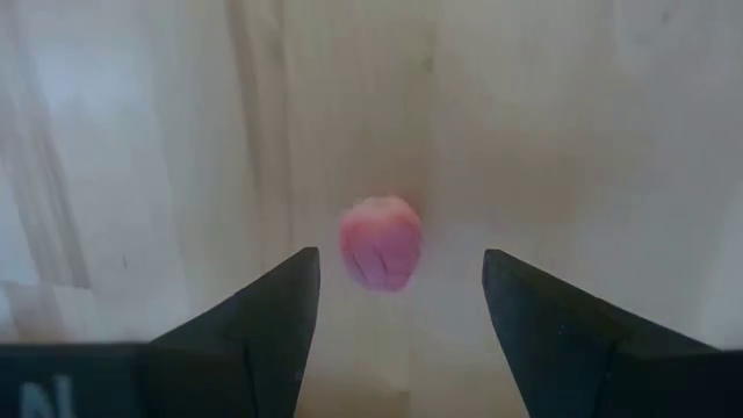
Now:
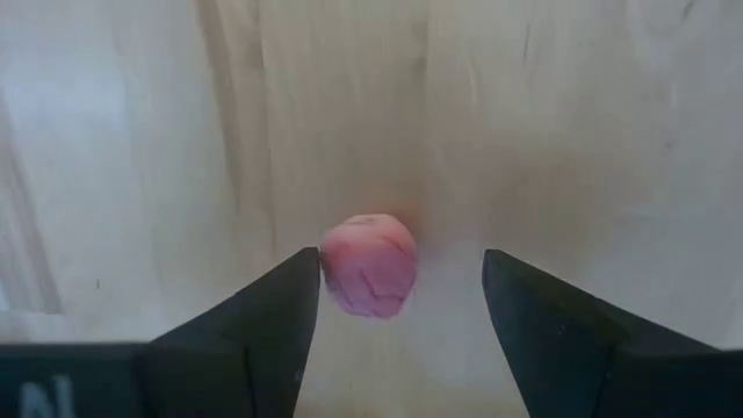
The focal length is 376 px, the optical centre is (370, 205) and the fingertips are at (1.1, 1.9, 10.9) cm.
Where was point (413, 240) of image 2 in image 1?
[419, 220]
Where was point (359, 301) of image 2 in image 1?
[372, 274]
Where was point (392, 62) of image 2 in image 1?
[403, 61]
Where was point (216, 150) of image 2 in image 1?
[238, 140]
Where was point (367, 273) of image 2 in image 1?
[380, 250]
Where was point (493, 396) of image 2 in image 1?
[490, 365]
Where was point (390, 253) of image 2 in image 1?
[399, 232]
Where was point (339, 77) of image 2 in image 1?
[354, 73]
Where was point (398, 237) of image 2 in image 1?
[406, 218]
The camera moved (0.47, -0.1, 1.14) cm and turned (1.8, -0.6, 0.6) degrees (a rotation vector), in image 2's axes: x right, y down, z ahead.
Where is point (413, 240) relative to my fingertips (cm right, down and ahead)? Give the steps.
Match in image 1: (419, 220)
Lens distortion: small, but the parallax is too slight for a reliable depth
Depth by eye ≈ 10.8 cm
Right of the camera = (x - centre x) · depth / focal length = (413 - 370) · 10.8 / 376 = 1.2 cm
Down from the camera = (y - centre y) · depth / focal length = (240 - 205) · 10.8 / 376 = 1.0 cm
Offset = (right, down, depth) - fingertips = (1.2, 1.0, 10.8) - (1.1, 1.9, 10.9) = (0.1, -0.9, -0.1) cm
If I closed now, would that point be between the fingertips? yes
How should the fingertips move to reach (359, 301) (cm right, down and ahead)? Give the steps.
Match in image 1: (372, 274)
Lens distortion: small
Corrected for the turn = (372, 274) rotated by (-1.8, 0.6, -0.6) degrees = (377, 286)
Parallax in x = 377 - 359 = 18 px
Pixels from centre = 377 - 370 = 7 px
Depth = (focal length · move right - pixels from centre · move ahead) / parallax = (376 · 0.47 - 7 · 1.14) / 18 = (176.72 - 7.98) / 18 = 168.74 / 18 = 9.4 cm
Right of the camera = (x - centre x) · depth / focal length = (359 - 370) · 9.4 / 376 = -0.3 cm
Down from the camera = (y - centre y) · depth / focal length = (301 - 205) · 9.4 / 376 = 2.4 cm
Offset = (right, down, depth) - fingertips = (-0.3, 2.4, 9.4) - (1.1, 1.9, 10.9) = (-1.4, 0.5, -1.5) cm
If I closed now, would that point be between the fingertips? yes
